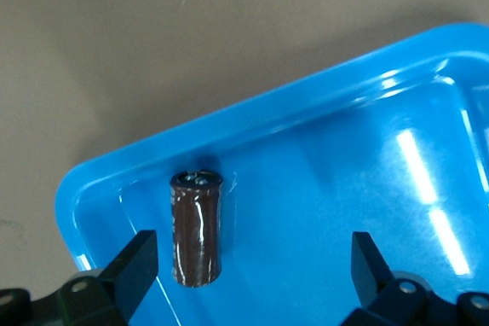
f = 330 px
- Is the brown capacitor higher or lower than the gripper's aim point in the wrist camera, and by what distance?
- Up by 4 mm
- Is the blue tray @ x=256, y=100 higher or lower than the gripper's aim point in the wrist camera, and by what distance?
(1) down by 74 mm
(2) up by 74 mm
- 2
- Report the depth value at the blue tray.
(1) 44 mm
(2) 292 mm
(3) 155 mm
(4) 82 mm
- 3
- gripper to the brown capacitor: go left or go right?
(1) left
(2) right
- 1
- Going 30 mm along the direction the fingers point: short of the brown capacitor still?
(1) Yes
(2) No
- 2
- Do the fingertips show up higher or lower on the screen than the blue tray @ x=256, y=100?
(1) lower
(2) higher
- 1
